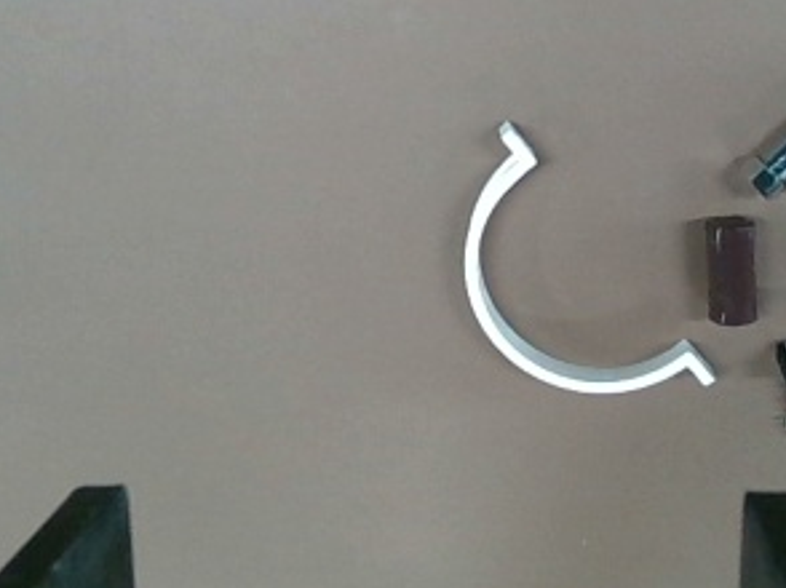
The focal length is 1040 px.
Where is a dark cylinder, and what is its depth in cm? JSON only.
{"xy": [733, 281], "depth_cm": 60.8}
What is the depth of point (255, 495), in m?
0.680
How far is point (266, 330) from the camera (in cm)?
65.7
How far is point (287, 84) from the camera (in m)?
0.626
